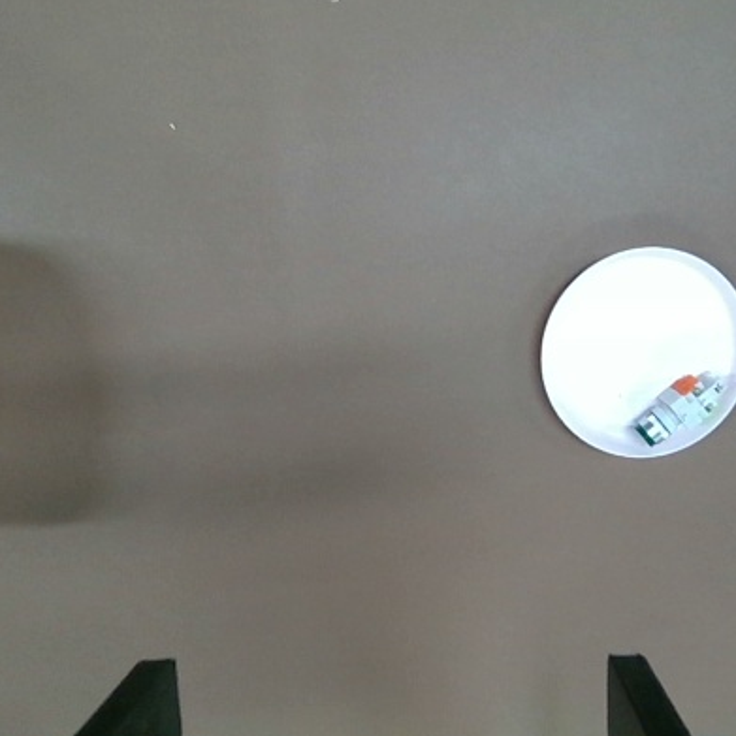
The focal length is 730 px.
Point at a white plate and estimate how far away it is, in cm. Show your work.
Pixel: (652, 317)
Edge pixels: (646, 247), (646, 456)
Apparent size = 456 - 247 = 209 px
Actual size ≈ 18.3 cm
Distance from the camera = focal length · actual size / apparent size = 730 · 18.3 / 209 = 63.9 cm
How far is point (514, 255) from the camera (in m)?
0.626
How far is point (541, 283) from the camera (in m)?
0.632
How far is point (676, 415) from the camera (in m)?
0.632
